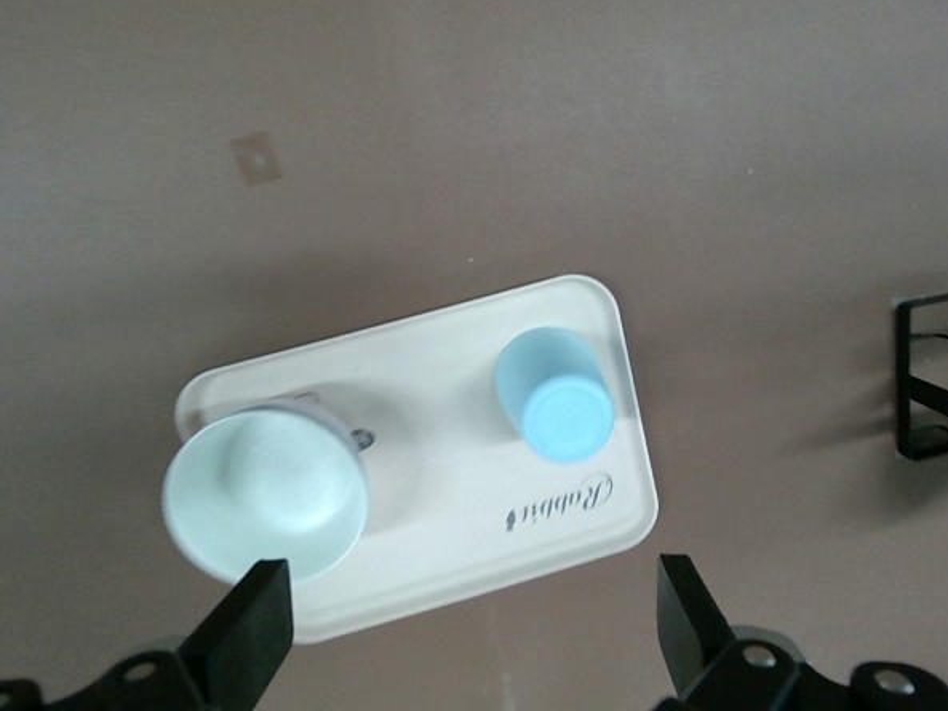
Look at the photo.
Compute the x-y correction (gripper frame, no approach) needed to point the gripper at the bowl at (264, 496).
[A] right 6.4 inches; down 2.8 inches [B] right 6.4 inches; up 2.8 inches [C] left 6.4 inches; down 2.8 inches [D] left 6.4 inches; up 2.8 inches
C
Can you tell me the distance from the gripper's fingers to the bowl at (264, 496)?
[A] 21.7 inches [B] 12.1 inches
B
